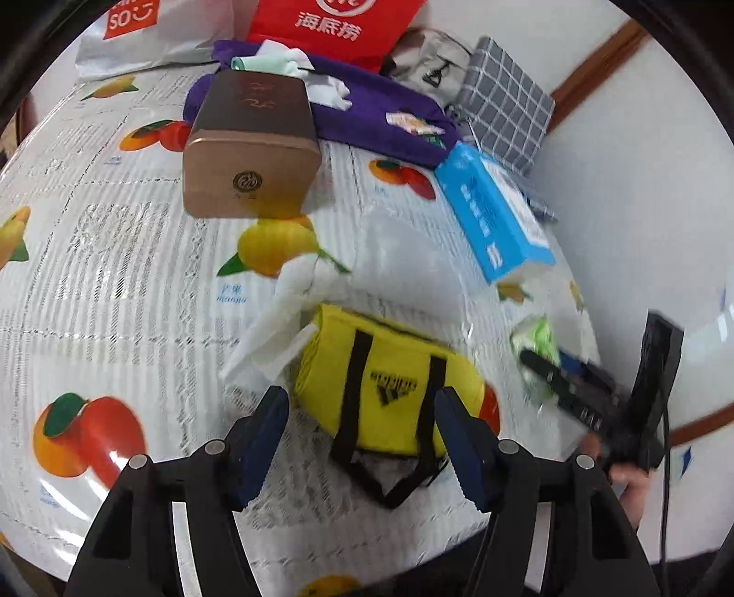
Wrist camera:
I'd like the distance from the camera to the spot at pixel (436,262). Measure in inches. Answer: ~9.4 inches.
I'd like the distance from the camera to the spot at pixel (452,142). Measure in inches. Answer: ~13.1 inches.
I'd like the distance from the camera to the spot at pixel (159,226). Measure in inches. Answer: ~5.5 inches.
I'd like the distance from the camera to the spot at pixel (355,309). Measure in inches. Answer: ~7.2 inches.
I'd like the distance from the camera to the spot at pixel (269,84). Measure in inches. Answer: ~5.7 inches.
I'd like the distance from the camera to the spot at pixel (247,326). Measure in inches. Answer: ~5.7 inches.
